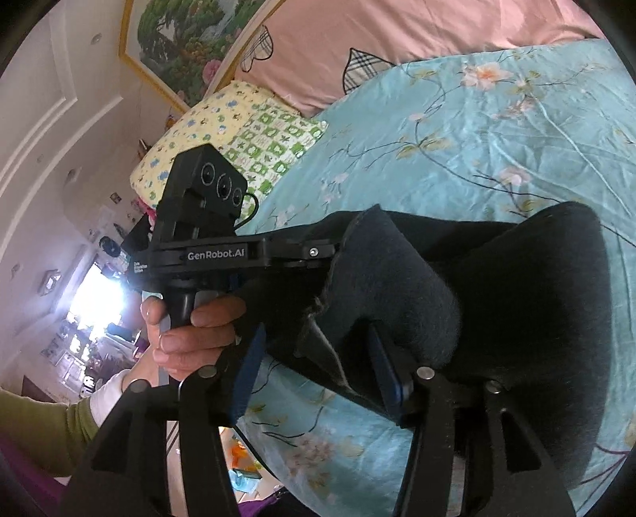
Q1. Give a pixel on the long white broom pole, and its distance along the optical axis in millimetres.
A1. This photo doesn't show any long white broom pole.

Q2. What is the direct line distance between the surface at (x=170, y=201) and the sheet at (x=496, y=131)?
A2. Roughly 331mm in a straight line.

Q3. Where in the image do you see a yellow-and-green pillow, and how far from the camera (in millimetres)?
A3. (x=235, y=139), 605mm

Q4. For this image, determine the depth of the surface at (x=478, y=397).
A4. The depth is 61mm.

